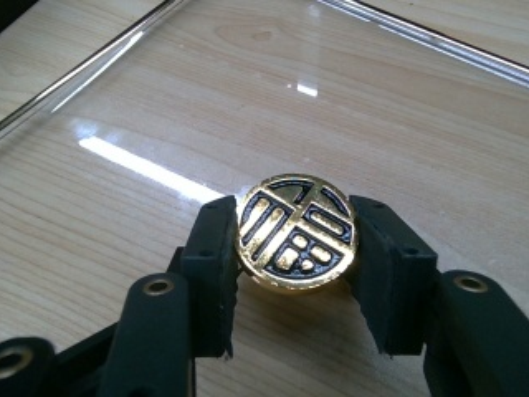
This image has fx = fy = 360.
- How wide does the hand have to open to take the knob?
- 0.028 m
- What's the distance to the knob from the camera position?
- 0.086 m
